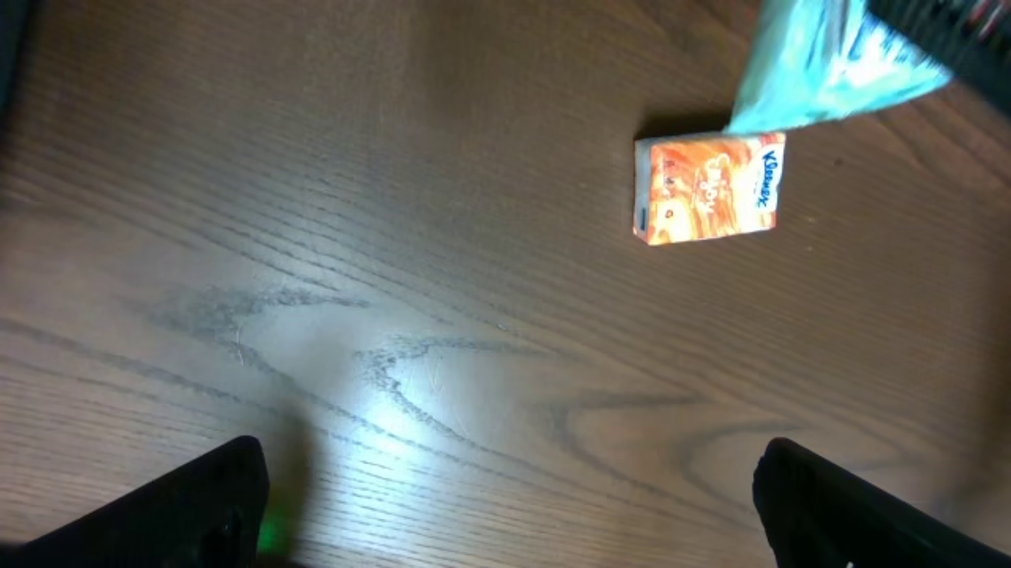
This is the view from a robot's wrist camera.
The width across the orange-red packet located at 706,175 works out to 52 mm.
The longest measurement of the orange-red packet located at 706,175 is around 74 mm.
